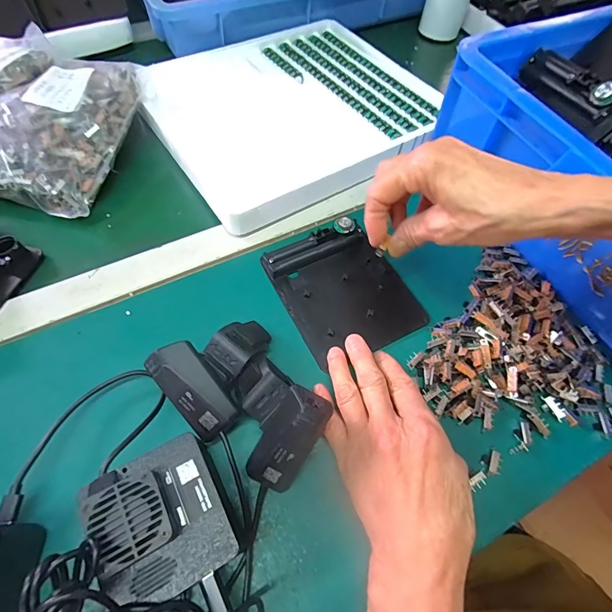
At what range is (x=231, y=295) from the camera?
1.102 ft

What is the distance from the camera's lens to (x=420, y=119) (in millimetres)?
440

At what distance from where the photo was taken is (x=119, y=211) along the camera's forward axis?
38.5 centimetres

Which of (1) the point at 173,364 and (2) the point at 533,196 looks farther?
(1) the point at 173,364

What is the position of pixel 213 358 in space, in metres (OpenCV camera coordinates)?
(-0.070, 0.040, 0.278)

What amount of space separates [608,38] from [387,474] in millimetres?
484

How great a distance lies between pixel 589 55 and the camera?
38.5cm

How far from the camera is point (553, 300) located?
33.3cm

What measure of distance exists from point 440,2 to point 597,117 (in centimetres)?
38.6

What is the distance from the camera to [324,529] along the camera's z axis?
24.7 cm

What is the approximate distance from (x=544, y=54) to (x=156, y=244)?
0.425 metres

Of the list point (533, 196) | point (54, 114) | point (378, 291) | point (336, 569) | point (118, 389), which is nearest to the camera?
point (533, 196)

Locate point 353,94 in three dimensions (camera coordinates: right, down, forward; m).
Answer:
(0.060, -0.266, 0.464)

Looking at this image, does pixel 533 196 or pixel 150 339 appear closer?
pixel 533 196

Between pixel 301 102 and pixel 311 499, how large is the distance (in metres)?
0.438

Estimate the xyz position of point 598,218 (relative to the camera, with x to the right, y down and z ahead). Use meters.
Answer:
(0.152, -0.046, 0.191)

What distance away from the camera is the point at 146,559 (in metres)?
0.199

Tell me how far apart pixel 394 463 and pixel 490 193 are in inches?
6.70

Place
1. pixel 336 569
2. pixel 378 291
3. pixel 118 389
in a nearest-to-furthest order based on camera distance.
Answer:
pixel 336 569
pixel 118 389
pixel 378 291

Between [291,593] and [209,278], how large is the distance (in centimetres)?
24.9

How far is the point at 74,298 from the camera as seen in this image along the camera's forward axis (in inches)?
12.69

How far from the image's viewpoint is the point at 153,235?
0.366 metres

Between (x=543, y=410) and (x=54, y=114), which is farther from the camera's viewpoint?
(x=54, y=114)
